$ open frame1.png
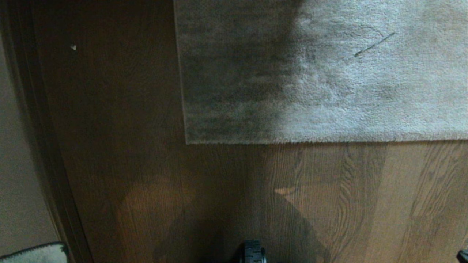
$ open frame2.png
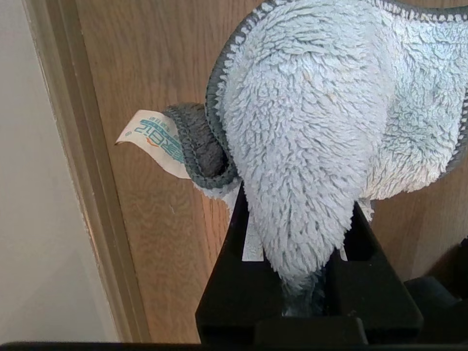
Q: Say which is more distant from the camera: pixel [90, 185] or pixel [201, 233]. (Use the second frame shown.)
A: pixel [201, 233]
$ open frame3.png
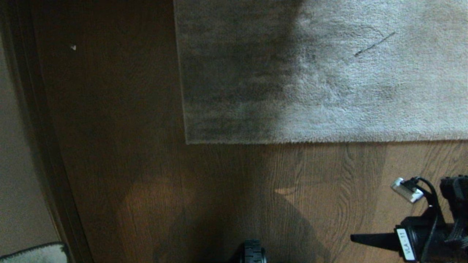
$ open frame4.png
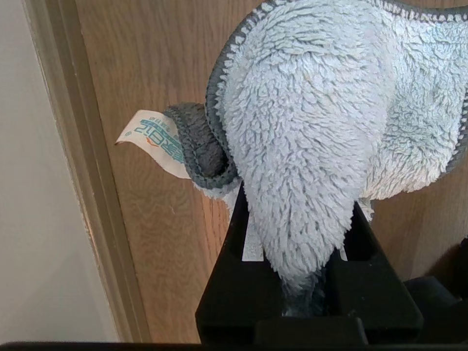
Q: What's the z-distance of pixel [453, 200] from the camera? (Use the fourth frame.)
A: 47.4 centimeters
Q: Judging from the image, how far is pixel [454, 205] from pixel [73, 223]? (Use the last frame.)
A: 57.1 centimeters
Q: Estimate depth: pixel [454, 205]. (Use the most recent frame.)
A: 47.7 centimeters
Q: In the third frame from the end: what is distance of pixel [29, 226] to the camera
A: 37.4 centimeters
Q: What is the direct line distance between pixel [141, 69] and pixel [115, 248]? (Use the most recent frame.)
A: 27.9 centimeters
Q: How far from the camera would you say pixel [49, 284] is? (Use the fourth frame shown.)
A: 40.7 centimeters
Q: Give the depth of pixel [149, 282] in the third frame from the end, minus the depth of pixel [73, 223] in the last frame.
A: 15.1 centimeters
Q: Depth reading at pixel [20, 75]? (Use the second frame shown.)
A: 35.5 centimeters
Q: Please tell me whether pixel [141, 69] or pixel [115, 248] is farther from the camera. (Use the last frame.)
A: pixel [115, 248]
